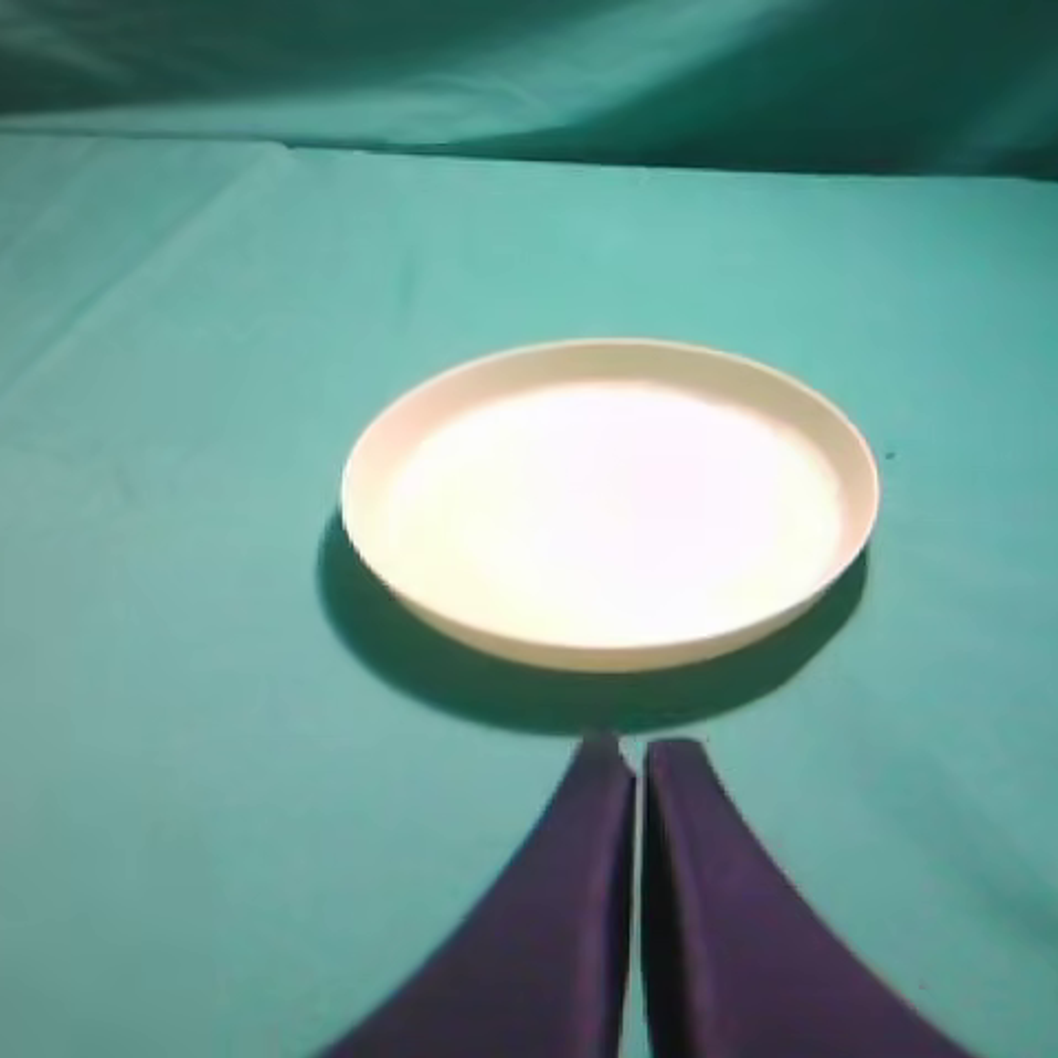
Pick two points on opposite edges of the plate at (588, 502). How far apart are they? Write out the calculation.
Real span ≈ 18.0 cm
Edges: (341, 504), (877, 504)
Span in pixels = 877 - 341 = 536 px
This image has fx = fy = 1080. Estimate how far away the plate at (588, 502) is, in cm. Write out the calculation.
Distance from the camera = focal length * real span / span in pixels = 1080 * 18.0 / 536 = 36.3 cm
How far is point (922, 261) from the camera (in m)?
0.57
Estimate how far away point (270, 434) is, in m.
0.43
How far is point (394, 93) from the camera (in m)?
0.72
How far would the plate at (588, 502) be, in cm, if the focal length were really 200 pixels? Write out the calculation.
Distance from the camera = focal length * real span / span in pixels = 200 * 18.0 / 536 = 6.7 cm
